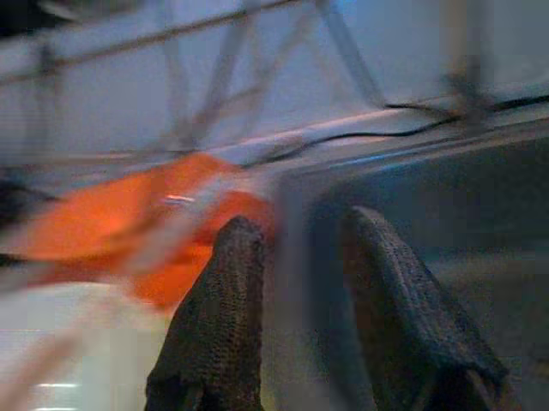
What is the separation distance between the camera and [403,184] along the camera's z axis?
16.72 inches

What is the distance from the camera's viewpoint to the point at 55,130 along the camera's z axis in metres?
0.502

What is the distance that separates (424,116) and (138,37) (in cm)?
38.8

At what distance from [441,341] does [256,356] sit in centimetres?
3.3

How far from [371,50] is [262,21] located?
145 mm

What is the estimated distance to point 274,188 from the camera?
0.421 meters

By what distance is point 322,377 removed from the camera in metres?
0.195

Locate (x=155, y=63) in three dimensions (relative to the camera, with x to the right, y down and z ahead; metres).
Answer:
(-0.161, -0.192, 0.448)

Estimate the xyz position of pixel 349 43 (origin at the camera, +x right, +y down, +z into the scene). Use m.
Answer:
(0.091, -0.213, 0.437)

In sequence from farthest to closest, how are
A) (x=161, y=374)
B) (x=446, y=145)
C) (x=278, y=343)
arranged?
1. (x=446, y=145)
2. (x=278, y=343)
3. (x=161, y=374)

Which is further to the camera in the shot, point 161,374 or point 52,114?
point 52,114

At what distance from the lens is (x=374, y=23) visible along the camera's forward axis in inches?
16.75

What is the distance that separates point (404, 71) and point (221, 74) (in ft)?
0.791

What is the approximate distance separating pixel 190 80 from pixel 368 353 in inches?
17.80

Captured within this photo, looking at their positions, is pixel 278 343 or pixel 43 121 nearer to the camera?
pixel 278 343

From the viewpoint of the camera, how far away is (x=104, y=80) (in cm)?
46.5

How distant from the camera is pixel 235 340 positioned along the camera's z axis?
62 mm

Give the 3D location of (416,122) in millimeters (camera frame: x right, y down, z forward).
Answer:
(189, -120, 470)

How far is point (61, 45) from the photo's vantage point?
0.442 metres

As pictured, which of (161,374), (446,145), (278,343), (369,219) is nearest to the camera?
(161,374)

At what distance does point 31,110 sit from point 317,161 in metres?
0.416

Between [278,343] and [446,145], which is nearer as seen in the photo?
[278,343]

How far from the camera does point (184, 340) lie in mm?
60
